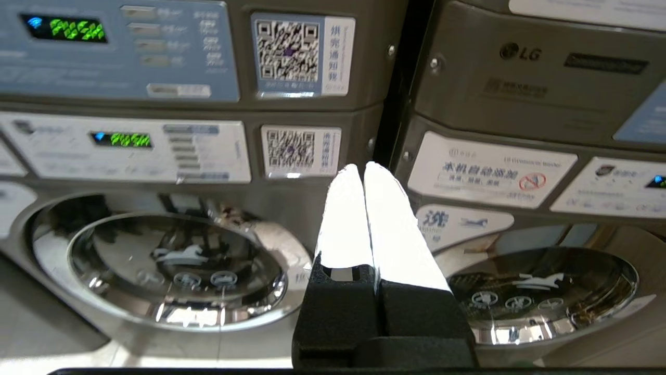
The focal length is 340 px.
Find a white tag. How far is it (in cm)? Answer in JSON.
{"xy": [468, 171], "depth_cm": 44.4}
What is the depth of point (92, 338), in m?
1.02
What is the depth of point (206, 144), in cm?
41.9
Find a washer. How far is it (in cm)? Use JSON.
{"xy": [528, 160], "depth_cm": 42.4}
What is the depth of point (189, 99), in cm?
36.9
